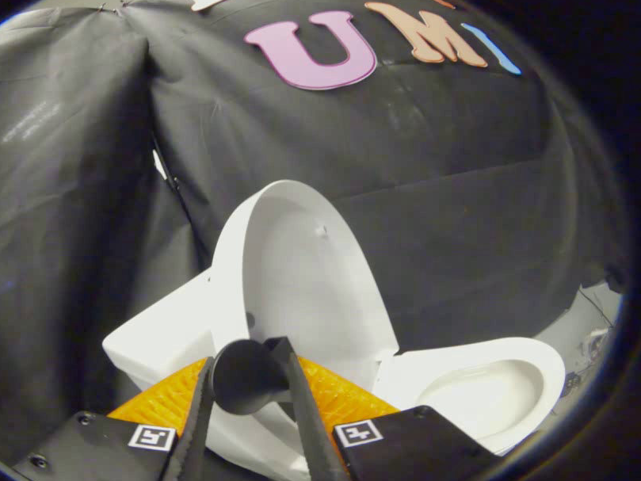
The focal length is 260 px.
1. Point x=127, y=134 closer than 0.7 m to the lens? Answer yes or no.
yes
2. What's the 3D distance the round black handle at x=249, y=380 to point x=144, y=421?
0.058 m
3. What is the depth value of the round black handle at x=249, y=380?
0.106 m
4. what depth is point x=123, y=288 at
0.344 m
